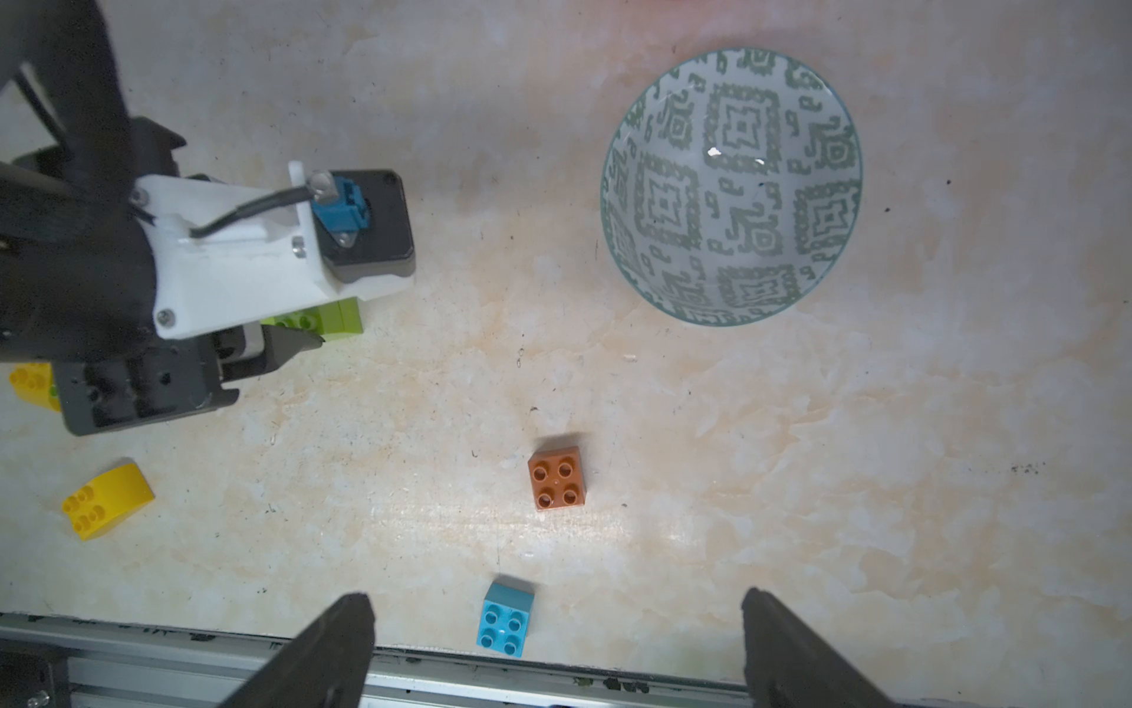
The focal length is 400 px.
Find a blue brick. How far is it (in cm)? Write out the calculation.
Location: (506, 618)
Edges: (481, 614), (527, 626)
Size in the image = √((527 - 481)² + (626 - 614)²) = 48 px
Physical size ≈ 3.2 cm
Distance from the camera = focal length · physical size / size in the image = 400 · 3.2 / 48 = 26.7 cm
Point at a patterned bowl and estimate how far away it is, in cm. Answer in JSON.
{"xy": [731, 183], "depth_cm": 21.5}
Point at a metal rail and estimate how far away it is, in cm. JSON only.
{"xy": [183, 649], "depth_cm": 32.1}
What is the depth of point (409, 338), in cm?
27.1
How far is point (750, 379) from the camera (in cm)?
24.0
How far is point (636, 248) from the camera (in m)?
0.209
